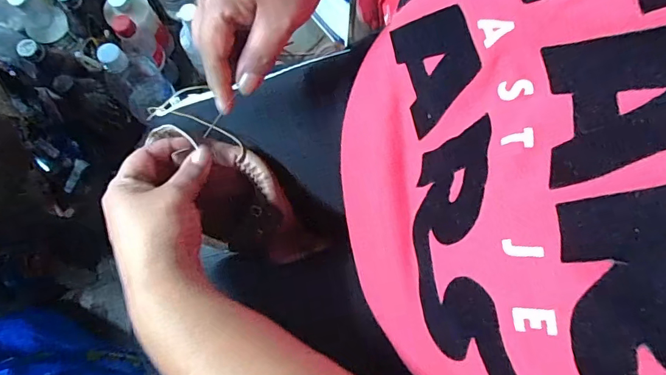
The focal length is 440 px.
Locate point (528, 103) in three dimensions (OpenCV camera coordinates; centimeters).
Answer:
(7.3, -3.1, 16.4)

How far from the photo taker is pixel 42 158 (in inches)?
27.95

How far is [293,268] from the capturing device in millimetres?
393

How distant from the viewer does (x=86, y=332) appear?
687 mm

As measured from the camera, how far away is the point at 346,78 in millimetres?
374

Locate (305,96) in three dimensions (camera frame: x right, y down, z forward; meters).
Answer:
(-0.024, -0.079, 0.381)

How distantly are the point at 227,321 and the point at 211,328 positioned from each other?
12 millimetres

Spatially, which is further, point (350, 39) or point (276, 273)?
point (350, 39)

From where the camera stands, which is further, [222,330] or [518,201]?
[222,330]

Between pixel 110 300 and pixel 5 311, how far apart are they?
0.149 meters

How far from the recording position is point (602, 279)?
126mm

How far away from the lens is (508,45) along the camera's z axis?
0.551 feet

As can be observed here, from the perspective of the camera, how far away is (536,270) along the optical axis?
14.1 centimetres

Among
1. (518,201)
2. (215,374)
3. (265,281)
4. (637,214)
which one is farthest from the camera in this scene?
(265,281)

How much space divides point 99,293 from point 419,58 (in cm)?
75.0

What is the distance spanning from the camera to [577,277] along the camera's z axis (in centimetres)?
13.1

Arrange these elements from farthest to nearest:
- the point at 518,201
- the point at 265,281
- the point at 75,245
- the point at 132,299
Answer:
the point at 75,245 > the point at 265,281 > the point at 132,299 > the point at 518,201

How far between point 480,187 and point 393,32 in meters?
0.100

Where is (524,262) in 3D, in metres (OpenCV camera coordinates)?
(0.063, 0.025, 0.144)

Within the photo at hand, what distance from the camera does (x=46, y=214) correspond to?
2.336 feet

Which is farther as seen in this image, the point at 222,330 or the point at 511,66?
the point at 222,330

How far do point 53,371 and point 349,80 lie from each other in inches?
20.67
